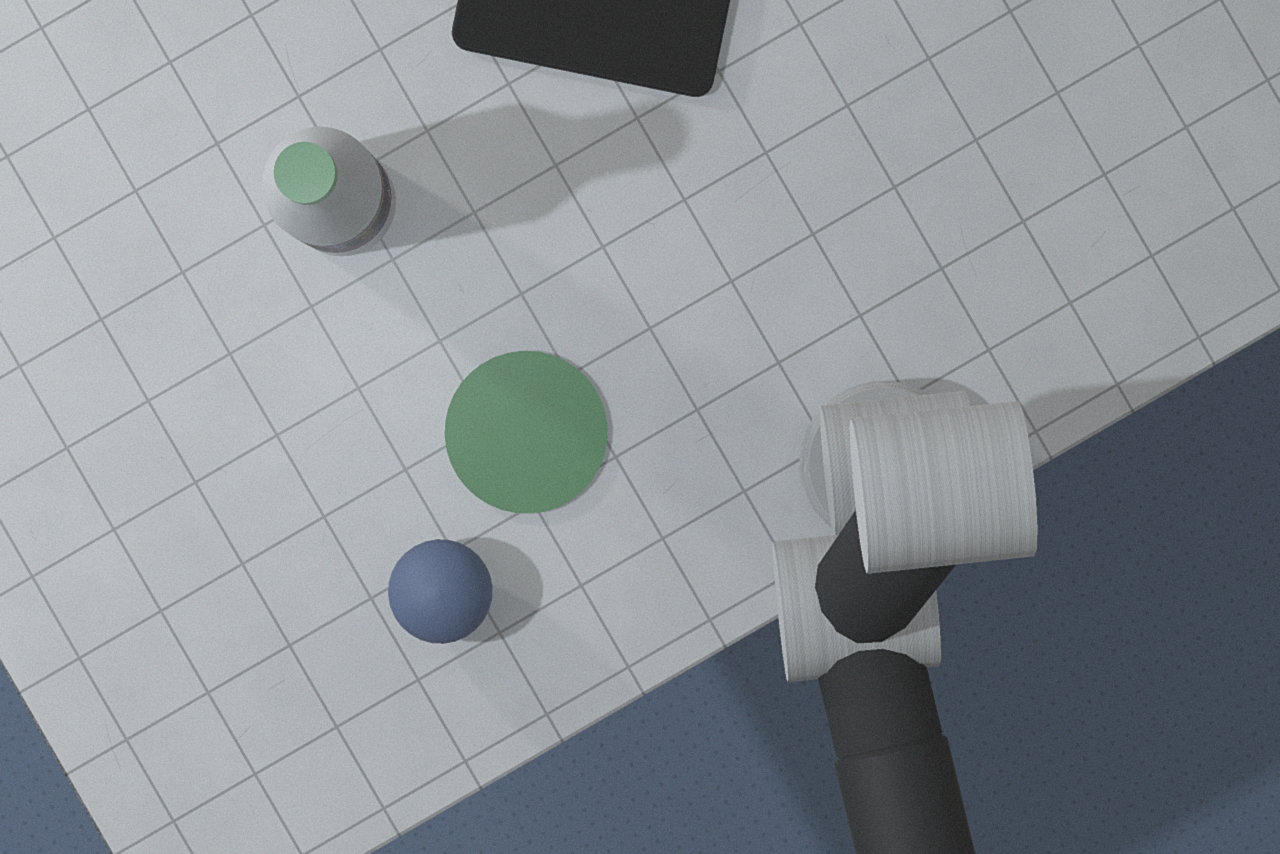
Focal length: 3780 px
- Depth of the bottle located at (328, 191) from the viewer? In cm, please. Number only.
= 185
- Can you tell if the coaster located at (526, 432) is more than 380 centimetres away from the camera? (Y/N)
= N.
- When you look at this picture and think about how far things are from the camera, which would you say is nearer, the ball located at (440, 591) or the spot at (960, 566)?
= ball located at (440, 591)
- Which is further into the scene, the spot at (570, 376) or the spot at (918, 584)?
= spot at (570, 376)
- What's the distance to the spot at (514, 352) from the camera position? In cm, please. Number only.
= 207
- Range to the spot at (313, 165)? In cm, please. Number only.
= 184
